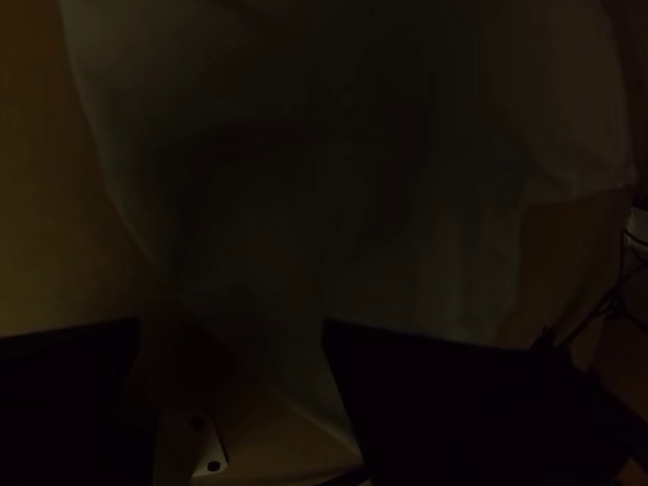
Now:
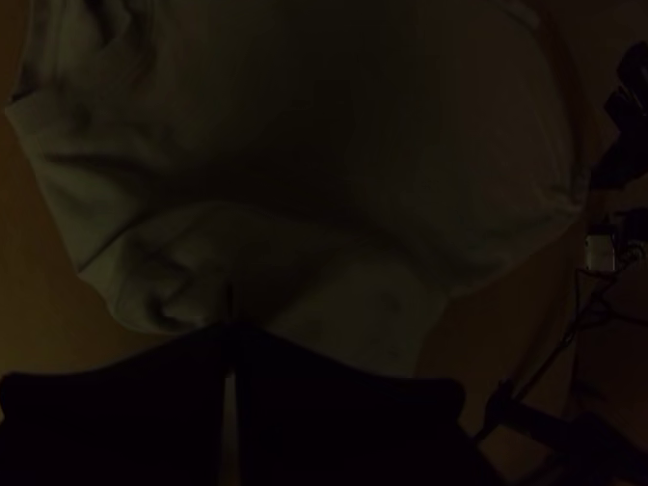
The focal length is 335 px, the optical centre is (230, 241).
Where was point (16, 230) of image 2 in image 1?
[20, 42]
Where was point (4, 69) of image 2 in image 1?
out of view
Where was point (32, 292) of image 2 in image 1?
[25, 112]
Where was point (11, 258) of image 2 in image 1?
[6, 74]
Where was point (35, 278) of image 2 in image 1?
[32, 94]
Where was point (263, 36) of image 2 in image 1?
out of view
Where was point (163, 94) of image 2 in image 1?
out of view
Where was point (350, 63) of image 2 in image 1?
out of view
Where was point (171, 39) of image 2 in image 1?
out of view
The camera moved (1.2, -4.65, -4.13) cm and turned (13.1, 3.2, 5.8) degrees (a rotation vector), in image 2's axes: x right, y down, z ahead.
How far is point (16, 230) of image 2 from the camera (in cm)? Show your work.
Same point in image 1: (20, 42)
Lens distortion: too large to triangulate
Depth by eye ≈ 15.7 cm
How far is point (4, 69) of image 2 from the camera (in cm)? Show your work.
Same point in image 1: out of view, so can't triangulate
Depth by eye ≈ 15.4 cm
